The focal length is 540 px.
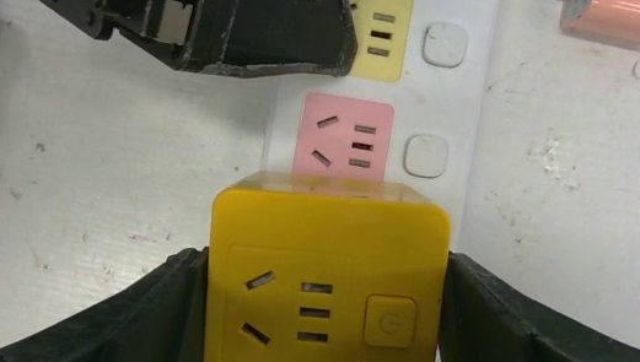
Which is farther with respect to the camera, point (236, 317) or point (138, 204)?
point (138, 204)

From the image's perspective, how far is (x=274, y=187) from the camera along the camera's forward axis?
0.446 ft

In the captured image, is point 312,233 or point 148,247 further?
point 148,247

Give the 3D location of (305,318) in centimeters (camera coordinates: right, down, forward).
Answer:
(-0.3, 3.3, 12.8)

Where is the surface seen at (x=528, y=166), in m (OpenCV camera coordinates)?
(0.092, -0.006, 0.231)

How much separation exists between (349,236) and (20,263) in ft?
0.550

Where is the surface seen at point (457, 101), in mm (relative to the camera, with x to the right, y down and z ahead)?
(51, -30, 198)

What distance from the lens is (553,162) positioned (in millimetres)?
232

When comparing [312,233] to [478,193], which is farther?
[478,193]

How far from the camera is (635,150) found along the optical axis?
233 millimetres

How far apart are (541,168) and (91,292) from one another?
20.1 centimetres

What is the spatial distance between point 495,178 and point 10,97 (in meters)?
0.208

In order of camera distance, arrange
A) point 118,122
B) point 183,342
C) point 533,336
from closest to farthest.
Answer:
point 533,336 → point 183,342 → point 118,122

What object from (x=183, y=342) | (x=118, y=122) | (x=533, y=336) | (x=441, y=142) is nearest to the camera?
(x=533, y=336)

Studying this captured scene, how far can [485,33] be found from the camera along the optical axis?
19.8 centimetres

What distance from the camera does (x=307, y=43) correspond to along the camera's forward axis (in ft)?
0.553

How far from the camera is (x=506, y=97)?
230 mm

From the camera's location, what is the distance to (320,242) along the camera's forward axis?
12.7 centimetres

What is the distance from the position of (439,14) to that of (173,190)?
5.03 inches

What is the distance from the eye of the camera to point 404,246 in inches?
4.98

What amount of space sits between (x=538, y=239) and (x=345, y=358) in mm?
139

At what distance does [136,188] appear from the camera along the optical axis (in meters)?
0.226

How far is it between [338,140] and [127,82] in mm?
95
